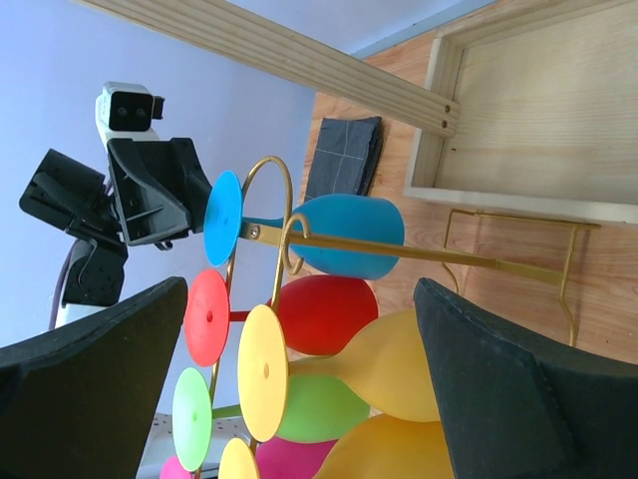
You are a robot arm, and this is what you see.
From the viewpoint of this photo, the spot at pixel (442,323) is 12.0 centimetres away.
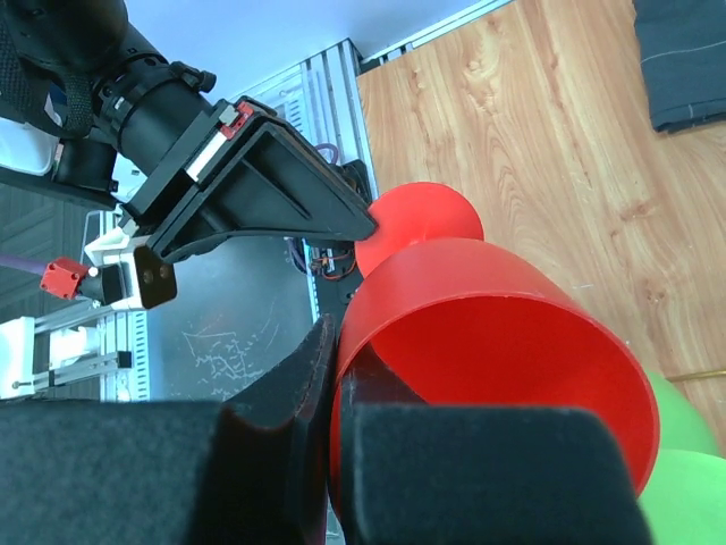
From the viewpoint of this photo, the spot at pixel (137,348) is 76.6 centimetres away.
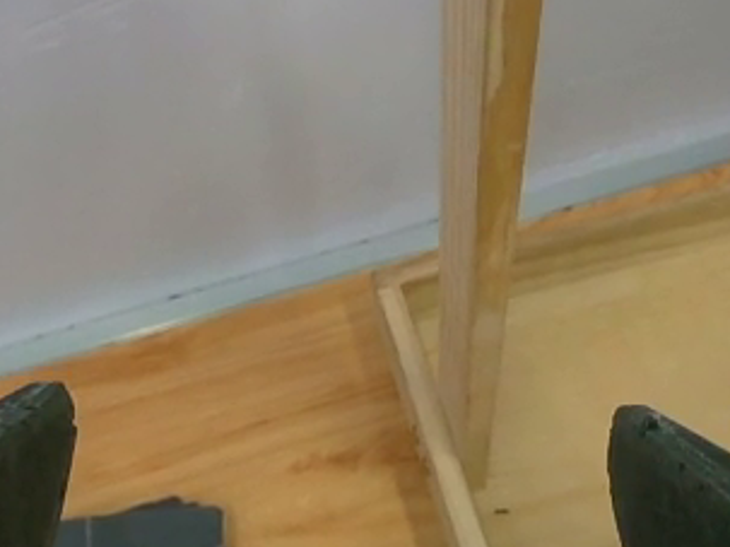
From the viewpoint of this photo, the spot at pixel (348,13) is 54.2 centimetres away.
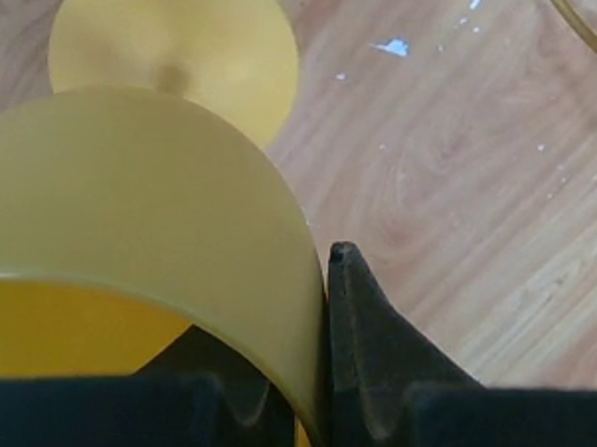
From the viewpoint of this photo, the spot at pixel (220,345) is 9.0 centimetres away.
